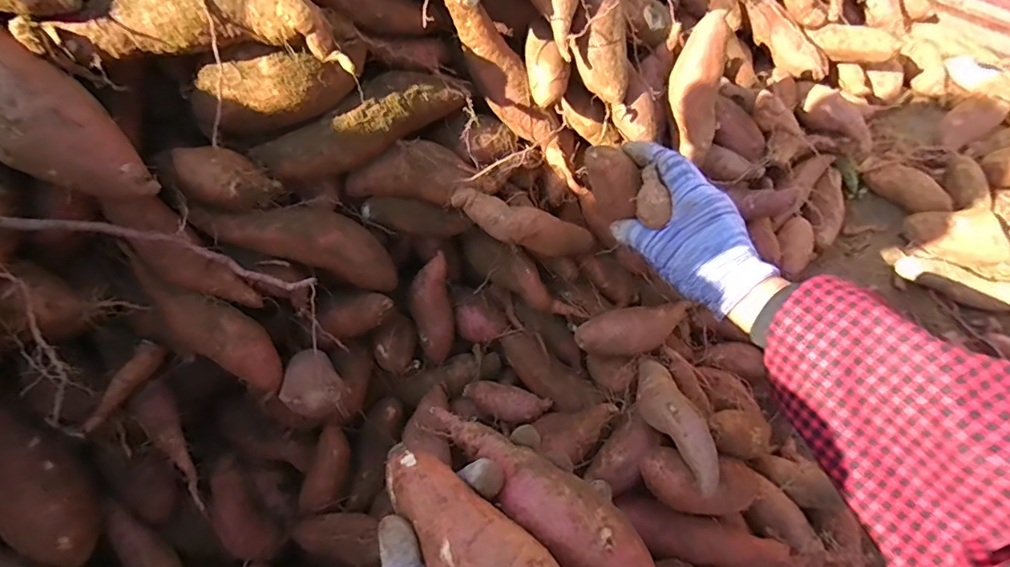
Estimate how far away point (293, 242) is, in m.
0.405
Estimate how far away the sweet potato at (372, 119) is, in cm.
43.1
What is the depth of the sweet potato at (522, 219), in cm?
47.1
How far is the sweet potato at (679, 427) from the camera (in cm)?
40.6
